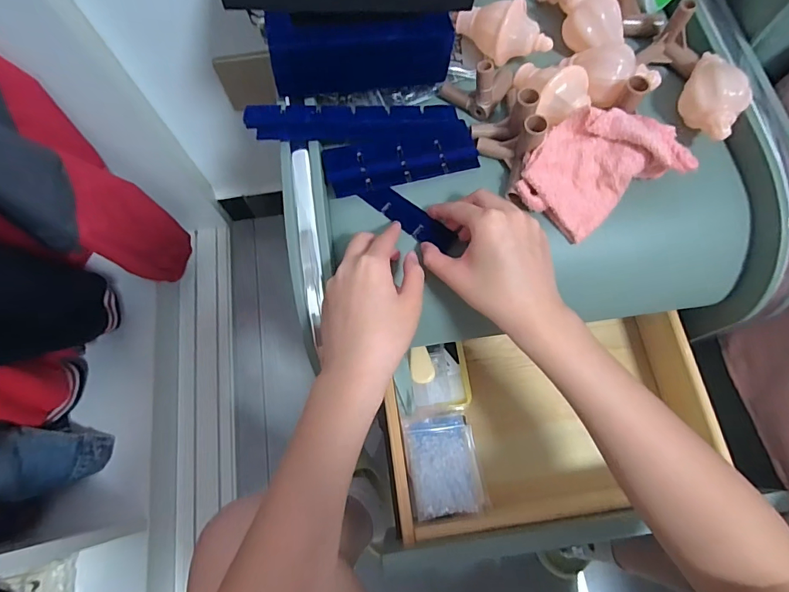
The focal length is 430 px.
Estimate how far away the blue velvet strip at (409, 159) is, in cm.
38.6
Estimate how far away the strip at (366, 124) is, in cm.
38.2
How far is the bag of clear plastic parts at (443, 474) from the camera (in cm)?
45.5
